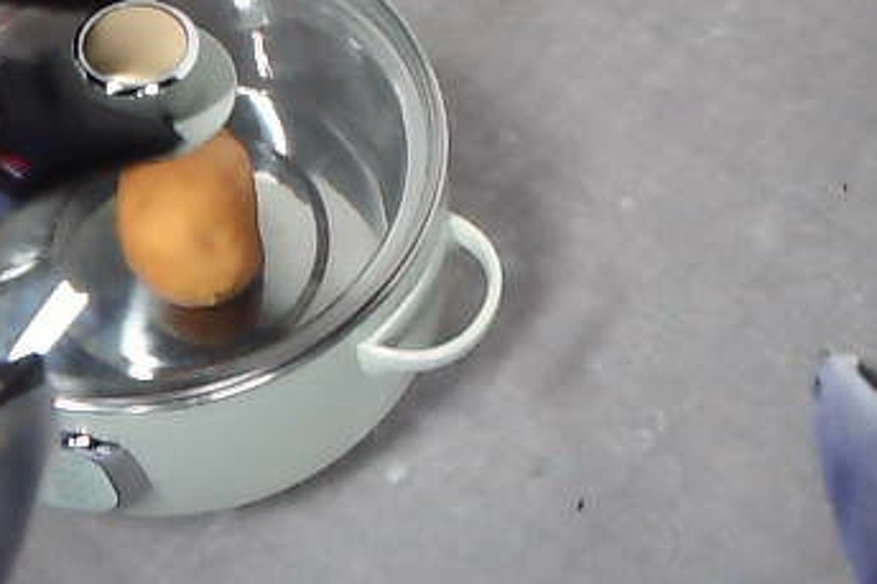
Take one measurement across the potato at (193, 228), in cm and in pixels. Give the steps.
Actual span ≈ 6.0 cm
Opposite edges: (124, 255), (255, 205)
Span in the image = √((255 − 124)² + (255 − 205)²) = 140 px
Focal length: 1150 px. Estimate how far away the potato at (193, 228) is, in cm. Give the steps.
Distance = focal length × actual span / span in the image = 1150 × 6.0 / 140 = 49.3 cm
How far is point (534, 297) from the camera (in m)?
0.591
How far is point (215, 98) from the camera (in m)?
0.442
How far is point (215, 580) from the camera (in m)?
0.507
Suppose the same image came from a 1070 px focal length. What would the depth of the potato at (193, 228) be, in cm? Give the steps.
Distance = focal length × actual span / span in the image = 1070 × 6.0 / 140 = 45.9 cm
